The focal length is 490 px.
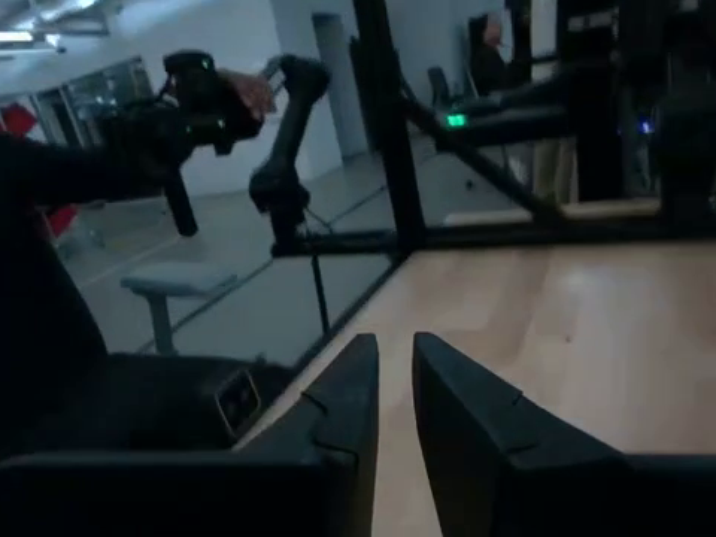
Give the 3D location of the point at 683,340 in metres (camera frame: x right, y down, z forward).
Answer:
(0.276, 0.061, 0.412)

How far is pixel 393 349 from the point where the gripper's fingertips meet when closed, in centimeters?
39.3

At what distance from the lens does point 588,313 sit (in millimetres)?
484

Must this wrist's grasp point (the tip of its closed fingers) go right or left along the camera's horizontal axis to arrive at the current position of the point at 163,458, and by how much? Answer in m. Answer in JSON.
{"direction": "left", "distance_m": 0.023}

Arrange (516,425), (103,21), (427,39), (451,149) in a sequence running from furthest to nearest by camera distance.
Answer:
(103,21) > (427,39) > (451,149) > (516,425)

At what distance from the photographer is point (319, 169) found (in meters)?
5.469

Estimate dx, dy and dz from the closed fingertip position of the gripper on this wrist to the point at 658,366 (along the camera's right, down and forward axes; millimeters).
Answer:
(232, 59, 280)

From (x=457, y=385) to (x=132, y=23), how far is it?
6.182 meters

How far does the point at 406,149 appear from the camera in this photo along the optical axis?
0.702 m

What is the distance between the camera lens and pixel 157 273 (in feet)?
2.900

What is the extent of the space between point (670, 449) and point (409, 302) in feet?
1.056

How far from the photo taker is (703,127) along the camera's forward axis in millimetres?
537

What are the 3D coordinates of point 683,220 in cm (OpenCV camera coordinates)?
(39.6, -5.9, 59.3)

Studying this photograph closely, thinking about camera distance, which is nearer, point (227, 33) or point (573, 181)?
point (573, 181)

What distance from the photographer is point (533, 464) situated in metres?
0.055

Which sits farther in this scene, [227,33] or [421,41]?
[227,33]

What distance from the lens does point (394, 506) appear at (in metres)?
0.315

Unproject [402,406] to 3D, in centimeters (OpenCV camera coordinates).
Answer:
(3.7, 11.7, 41.0)

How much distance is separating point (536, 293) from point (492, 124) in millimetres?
594

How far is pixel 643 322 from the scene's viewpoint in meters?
0.450

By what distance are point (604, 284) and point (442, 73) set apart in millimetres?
4492

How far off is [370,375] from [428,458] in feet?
0.076

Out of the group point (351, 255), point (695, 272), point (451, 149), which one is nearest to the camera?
point (695, 272)

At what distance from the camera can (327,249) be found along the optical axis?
83.1cm

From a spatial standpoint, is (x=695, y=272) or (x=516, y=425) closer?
(x=516, y=425)

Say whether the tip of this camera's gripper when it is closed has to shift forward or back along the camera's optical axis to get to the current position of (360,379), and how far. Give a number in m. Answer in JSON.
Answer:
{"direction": "back", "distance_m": 0.030}

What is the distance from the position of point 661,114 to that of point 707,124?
0.047 m
